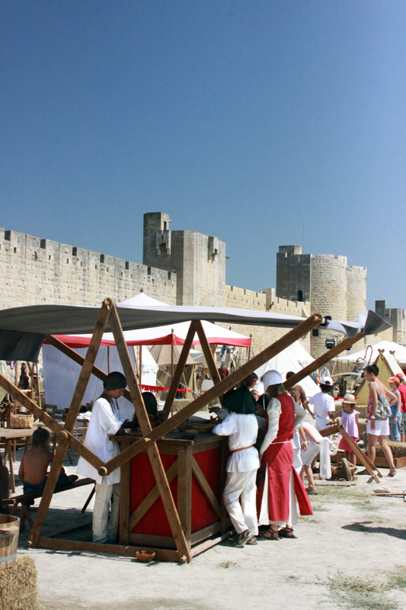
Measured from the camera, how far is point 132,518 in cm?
457

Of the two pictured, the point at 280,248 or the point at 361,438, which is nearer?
the point at 361,438

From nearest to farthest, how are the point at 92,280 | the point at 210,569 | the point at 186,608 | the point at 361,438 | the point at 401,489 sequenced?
the point at 186,608, the point at 210,569, the point at 401,489, the point at 361,438, the point at 92,280

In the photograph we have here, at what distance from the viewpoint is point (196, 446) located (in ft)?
15.0

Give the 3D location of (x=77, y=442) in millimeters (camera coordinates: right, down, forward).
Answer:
(-924, 1011, 4520)

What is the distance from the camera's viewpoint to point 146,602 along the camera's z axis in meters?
3.58

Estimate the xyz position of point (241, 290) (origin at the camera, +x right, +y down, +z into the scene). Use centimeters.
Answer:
(200, -73, 3167)

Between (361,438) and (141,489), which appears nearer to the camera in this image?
(141,489)

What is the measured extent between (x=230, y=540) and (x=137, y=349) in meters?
7.09

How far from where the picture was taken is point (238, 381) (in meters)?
4.33

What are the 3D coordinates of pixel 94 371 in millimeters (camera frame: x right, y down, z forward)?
(-1094, 669, 6172)

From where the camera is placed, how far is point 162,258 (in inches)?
1020

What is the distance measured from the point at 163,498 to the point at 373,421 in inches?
174

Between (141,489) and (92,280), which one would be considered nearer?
(141,489)

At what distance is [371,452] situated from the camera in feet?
27.3

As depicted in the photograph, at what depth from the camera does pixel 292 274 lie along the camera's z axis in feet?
134

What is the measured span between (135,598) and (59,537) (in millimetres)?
1406

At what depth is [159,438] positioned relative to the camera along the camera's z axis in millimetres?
4332

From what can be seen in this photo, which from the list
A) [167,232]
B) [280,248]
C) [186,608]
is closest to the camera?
[186,608]

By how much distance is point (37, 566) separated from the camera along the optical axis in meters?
4.13

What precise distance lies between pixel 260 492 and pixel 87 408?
3.88m

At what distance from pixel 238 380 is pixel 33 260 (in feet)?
48.6

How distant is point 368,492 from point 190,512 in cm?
331
